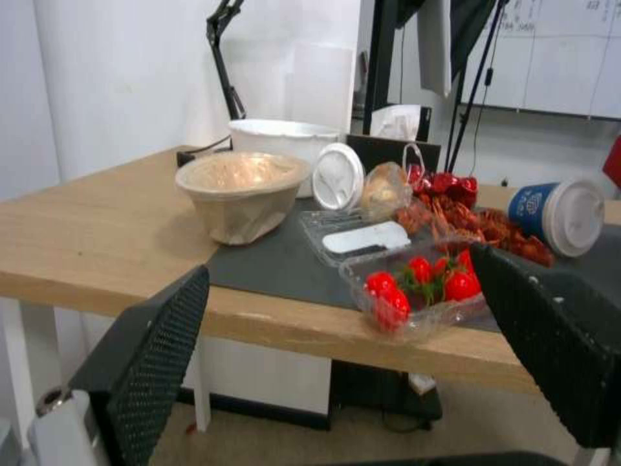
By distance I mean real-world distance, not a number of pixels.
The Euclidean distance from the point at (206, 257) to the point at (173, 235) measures 7.2 centimetres.
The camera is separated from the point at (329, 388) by 106.3 centimetres.
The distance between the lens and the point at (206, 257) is 35.0 centimetres.
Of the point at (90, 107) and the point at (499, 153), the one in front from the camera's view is the point at (90, 107).
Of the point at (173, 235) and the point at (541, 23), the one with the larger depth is the point at (541, 23).
